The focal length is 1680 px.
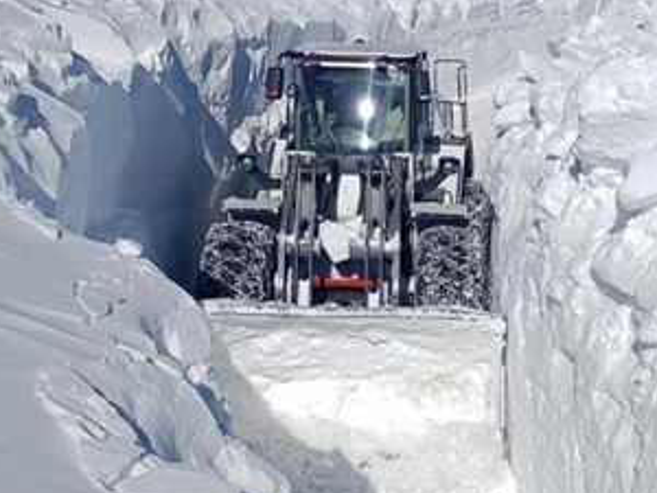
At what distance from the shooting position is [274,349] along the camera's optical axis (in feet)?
31.7

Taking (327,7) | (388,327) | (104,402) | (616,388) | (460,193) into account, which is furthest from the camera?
(327,7)

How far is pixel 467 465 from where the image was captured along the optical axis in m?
9.72

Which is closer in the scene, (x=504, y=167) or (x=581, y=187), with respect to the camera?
(x=581, y=187)

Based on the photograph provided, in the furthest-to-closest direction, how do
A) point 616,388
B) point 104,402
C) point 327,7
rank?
point 327,7 → point 616,388 → point 104,402

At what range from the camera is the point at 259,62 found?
1452 centimetres

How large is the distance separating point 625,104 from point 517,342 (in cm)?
182

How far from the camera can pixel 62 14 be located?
37.5ft

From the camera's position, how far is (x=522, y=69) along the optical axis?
13.8 m

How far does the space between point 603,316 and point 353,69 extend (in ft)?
13.5

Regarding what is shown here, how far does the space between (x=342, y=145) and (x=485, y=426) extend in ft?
9.76

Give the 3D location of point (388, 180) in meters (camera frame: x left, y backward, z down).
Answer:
(-0.41, -11.38, -0.44)

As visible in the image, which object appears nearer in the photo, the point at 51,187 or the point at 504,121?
the point at 51,187

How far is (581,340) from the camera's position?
29.0ft

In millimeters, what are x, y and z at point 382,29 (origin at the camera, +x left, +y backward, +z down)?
(-557, -17438, -2249)

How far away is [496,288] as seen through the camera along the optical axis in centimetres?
1132

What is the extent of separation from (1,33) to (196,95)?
2.85 m

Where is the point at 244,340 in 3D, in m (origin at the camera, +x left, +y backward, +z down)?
(0.48, -9.64, 0.54)

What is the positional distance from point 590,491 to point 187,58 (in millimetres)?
5691

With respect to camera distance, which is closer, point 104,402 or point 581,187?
point 104,402

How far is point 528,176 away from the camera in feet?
37.8

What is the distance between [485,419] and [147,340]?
12.7 feet

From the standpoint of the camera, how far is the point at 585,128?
1034 cm
